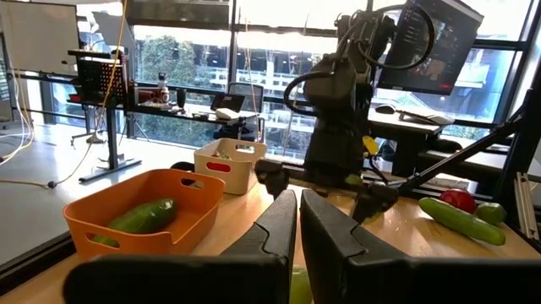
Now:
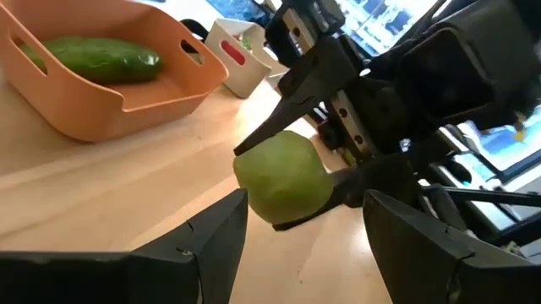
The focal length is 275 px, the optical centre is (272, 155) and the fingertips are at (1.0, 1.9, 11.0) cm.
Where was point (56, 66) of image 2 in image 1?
[125, 236]
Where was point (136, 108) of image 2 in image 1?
[180, 238]
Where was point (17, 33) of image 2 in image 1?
[89, 231]
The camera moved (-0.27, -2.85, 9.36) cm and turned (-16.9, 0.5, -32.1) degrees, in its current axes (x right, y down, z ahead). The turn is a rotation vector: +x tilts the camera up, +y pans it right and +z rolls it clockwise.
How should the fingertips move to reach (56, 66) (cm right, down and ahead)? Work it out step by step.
Same point in image 1: (125, 236)
Lens distortion: small
Corrected for the turn = (125, 236) rotated by (16.9, -0.5, 32.1) degrees = (123, 66)
Parallax in x = 123 - 56 = 67 px
Pixels from centre = 123 - 272 = -149 px
Depth = (focal length × move right - pixels from centre × move ahead) / parallax = (275 × (-0.27) - (-149) × 9.36) / 67 = (-74.25 - (-1394.64)) / 67 = 1320.39 / 67 = 19.7 cm
Right of the camera ≈ -15.8 cm
Down from the camera ≈ -6.5 cm
Offset = (right, down, depth) - fingertips = (-15.8, -6.5, 19.7) - (1.0, 1.9, 11.0) = (-16.8, -8.4, 8.7) cm
Between the fingers? no
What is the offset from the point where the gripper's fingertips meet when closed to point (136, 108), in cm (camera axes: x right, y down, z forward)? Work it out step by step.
Same point in image 1: (180, 238)
Lens distortion: small
Corrected for the turn = (180, 238) rotated by (16.9, -0.5, 32.1) degrees = (171, 98)
Parallax in x = 171 - 136 = 35 px
Pixels from centre = 171 - 272 = -101 px
Depth = (focal length × move right - pixels from centre × move ahead) / parallax = (275 × (-0.27) - (-101) × 9.36) / 35 = (-74.25 - (-945.36)) / 35 = 871.11 / 35 = 24.9 cm
Right of the camera ≈ -12.5 cm
Down from the camera ≈ -4.3 cm
Offset = (right, down, depth) - fingertips = (-12.5, -4.3, 24.9) - (1.0, 1.9, 11.0) = (-13.5, -6.2, 13.9) cm
Between the fingers? no
